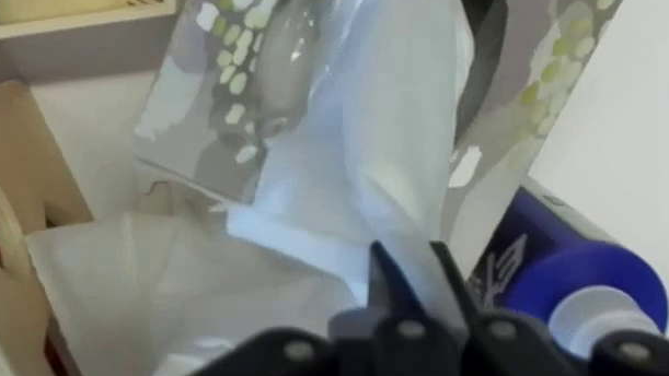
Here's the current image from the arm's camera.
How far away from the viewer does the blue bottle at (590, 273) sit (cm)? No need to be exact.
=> Depth: 24 cm.
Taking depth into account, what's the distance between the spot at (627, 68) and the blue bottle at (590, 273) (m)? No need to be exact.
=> About 0.16 m apart.
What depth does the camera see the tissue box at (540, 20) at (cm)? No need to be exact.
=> It's 23 cm away.
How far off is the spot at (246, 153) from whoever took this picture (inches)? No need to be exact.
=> Around 9 in.
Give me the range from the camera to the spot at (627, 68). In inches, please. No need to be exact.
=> 15 in.
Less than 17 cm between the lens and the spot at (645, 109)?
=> no
